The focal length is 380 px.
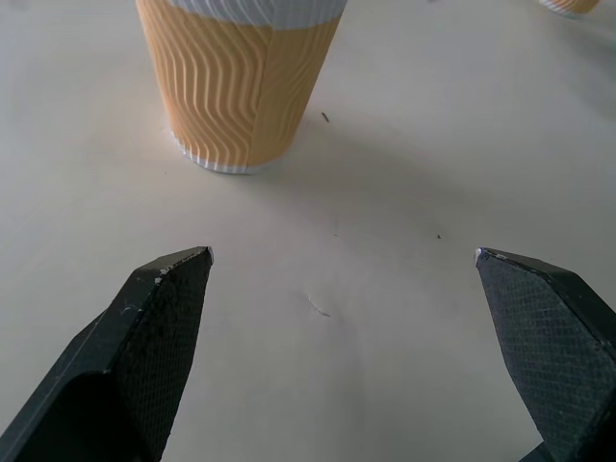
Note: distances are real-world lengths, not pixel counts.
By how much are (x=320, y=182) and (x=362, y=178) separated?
21 mm

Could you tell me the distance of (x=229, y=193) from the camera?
162mm

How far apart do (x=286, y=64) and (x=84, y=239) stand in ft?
0.316

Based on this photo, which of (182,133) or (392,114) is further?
(392,114)

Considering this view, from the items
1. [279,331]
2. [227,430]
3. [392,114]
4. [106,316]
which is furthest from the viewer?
[392,114]

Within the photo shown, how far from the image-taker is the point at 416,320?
15.0 cm

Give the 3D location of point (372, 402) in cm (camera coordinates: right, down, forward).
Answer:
(2.2, 6.0, 13.2)

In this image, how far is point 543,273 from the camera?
0.075 m

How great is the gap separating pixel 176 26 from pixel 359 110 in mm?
114

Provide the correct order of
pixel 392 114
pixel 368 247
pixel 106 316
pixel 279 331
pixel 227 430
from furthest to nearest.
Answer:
pixel 392 114 > pixel 368 247 > pixel 279 331 > pixel 227 430 > pixel 106 316

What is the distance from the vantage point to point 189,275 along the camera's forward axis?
0.085m

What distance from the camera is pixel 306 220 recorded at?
0.163 metres

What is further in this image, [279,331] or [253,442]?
[279,331]

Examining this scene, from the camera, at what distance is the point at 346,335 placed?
0.468 feet

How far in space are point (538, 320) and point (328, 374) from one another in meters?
0.078

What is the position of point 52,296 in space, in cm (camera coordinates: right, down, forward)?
(-8.7, 2.2, 12.7)

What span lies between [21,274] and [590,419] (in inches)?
6.31

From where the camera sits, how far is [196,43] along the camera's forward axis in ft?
0.366

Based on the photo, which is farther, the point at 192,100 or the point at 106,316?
the point at 192,100

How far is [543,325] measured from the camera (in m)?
0.073

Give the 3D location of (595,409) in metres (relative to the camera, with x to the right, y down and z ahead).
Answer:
(0.046, 0.029, 0.060)

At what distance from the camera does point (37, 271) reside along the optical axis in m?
0.130

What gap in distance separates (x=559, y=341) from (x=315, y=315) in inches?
3.45
